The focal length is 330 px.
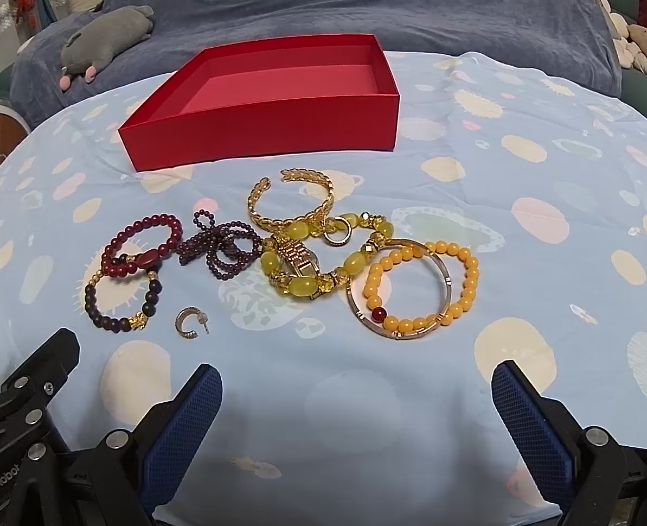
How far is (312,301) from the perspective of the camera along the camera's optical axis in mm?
176

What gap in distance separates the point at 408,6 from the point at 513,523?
133.0cm

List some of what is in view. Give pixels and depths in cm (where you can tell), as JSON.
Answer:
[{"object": "orange bead bracelet", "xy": [424, 287]}, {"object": "purple bead strand", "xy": [220, 249]}, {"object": "empty red box", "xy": [269, 94]}, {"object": "dark bead bracelet", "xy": [123, 306]}, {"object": "blue planet-print cloth", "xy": [573, 170], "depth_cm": 24.3}, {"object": "gold cuff", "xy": [291, 200], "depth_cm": 22.9}]

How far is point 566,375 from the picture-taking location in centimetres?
13.3

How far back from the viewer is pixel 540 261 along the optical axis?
0.593 ft

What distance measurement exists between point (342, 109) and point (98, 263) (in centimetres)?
21.4

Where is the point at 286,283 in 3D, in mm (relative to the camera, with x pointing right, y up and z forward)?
(-20, -11, 178)

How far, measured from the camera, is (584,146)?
0.896ft

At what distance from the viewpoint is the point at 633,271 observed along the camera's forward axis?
0.549ft

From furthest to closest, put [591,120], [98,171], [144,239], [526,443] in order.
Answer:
[591,120], [98,171], [144,239], [526,443]

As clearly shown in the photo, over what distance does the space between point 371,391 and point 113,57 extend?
4.443 feet

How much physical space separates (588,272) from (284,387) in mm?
201

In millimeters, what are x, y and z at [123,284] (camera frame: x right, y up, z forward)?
(-134, -13, 195)

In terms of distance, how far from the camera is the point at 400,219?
20.9 centimetres

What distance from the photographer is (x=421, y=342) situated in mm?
156

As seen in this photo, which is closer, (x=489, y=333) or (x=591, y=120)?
(x=489, y=333)

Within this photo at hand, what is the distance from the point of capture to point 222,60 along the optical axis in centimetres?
40.2

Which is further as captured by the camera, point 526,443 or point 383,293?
point 383,293
